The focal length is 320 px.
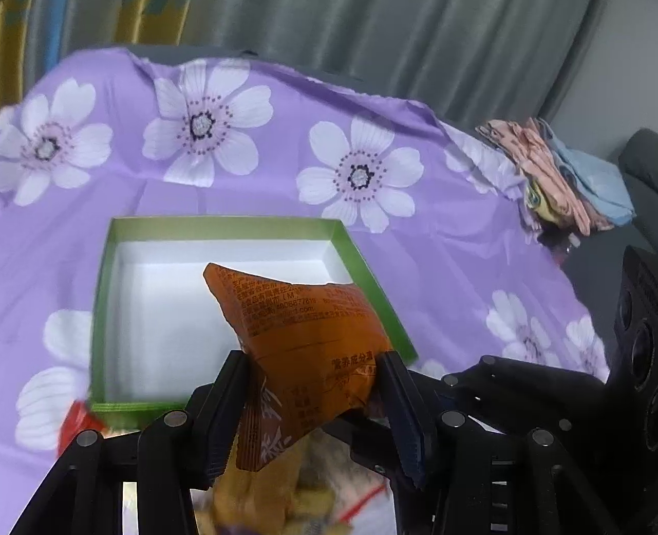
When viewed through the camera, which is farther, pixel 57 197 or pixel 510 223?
pixel 510 223

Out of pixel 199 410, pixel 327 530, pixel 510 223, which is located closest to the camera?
pixel 199 410

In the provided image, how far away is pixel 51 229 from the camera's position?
0.29 m

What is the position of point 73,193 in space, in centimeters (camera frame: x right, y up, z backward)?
(-37.2, 11.2, -34.2)

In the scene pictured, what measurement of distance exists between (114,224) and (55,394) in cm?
17.7

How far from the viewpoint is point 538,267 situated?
678 mm

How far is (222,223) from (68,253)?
0.647 feet

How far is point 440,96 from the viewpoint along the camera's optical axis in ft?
3.15

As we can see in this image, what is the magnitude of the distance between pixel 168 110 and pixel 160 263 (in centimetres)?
25.2

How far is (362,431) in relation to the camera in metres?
0.11

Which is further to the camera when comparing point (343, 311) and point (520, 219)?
point (520, 219)

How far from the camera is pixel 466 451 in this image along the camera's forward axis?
0.206 feet

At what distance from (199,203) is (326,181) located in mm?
228

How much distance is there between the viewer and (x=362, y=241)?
494 mm

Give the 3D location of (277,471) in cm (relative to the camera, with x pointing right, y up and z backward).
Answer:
(-3.3, -13.2, -17.3)

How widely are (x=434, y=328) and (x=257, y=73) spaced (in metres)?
0.48

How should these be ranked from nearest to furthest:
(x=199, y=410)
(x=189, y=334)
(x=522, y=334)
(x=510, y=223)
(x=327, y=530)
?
(x=199, y=410)
(x=327, y=530)
(x=189, y=334)
(x=522, y=334)
(x=510, y=223)

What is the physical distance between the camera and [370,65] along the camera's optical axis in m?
0.85

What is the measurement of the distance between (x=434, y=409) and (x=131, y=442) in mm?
88

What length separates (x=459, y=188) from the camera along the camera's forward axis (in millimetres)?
584

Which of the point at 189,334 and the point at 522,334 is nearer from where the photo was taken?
the point at 189,334

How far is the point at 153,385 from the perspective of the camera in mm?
234

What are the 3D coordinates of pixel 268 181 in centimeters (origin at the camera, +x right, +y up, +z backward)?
(-10.4, 14.9, -52.6)
